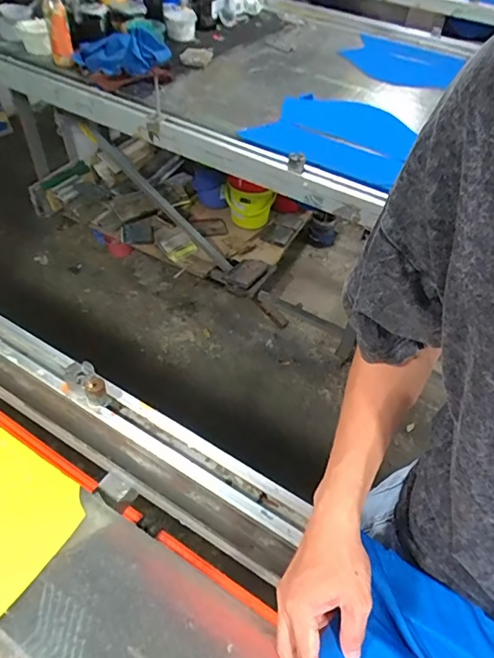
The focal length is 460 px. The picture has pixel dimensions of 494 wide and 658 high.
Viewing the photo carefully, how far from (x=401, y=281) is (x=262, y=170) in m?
0.839

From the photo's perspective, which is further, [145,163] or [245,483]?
[145,163]

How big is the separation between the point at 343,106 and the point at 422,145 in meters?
1.210

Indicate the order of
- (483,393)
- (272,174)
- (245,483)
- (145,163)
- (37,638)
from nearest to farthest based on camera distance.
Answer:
(483,393), (37,638), (245,483), (272,174), (145,163)

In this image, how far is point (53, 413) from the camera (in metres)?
0.630

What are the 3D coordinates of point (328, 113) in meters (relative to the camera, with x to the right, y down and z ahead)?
(0.230, -0.606, 1.300)

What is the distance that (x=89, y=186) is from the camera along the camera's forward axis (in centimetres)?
189.1

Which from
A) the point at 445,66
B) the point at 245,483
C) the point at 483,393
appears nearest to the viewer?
the point at 483,393

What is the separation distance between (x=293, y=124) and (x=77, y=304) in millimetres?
1065

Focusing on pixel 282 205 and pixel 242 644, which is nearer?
pixel 242 644

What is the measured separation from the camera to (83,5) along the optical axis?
4.795 feet

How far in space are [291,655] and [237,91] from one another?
1379 mm

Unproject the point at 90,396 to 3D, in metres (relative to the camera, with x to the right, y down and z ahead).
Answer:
(-0.204, 0.088, 0.603)

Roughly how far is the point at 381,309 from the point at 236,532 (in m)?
0.323

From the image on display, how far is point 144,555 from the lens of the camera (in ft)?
1.710

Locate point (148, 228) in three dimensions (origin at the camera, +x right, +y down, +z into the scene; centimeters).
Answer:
(-39.1, -40.0, 184.1)

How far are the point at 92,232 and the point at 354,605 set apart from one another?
189.8cm

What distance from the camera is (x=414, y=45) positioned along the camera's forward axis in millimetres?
1746

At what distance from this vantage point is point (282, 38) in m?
1.729

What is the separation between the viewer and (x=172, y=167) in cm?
208.0

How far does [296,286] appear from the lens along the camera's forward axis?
79.58 inches

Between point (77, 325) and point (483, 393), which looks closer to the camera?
point (483, 393)

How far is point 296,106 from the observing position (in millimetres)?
1317
